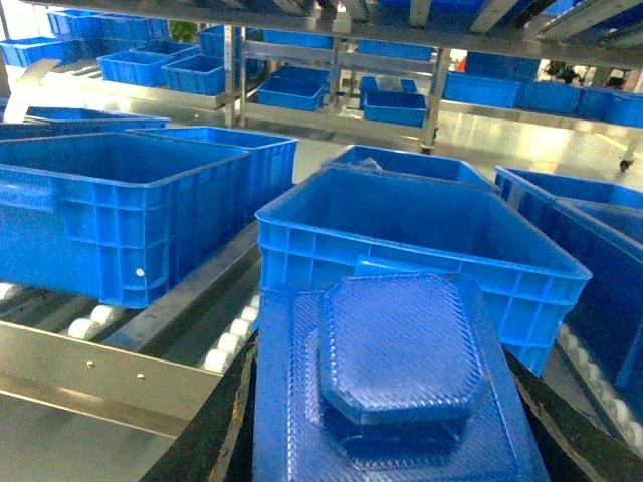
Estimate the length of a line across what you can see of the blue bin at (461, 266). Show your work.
Physical span: about 31.5 cm
Opposite edges: (268, 205), (574, 302)
Span in the image = sqrt((574 - 268)^2 + (302 - 205)^2) = 321 px
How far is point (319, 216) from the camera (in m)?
0.724
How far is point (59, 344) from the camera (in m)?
0.425
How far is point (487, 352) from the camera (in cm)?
6.8
